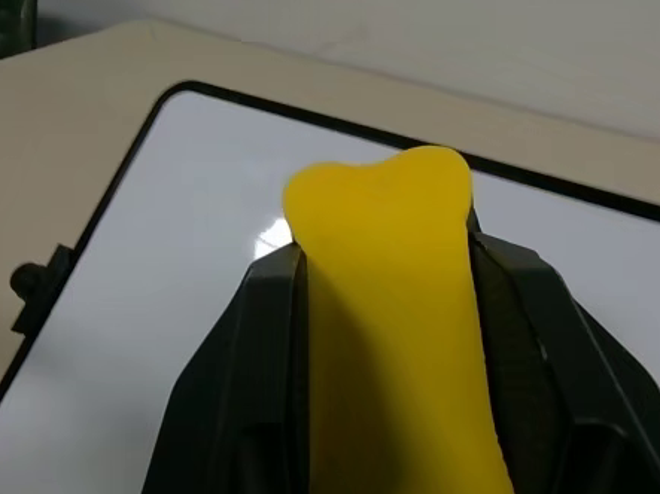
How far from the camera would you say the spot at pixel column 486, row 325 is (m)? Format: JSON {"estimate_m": 0.089}
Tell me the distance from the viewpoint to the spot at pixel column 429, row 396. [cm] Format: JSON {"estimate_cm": 8.7}
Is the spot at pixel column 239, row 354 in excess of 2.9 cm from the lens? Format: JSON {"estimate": true}
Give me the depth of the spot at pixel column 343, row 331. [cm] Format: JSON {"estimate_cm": 9.2}
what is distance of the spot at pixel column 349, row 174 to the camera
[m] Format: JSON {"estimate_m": 0.101}
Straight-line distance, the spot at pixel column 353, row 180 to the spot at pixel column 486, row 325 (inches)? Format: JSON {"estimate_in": 1.3}
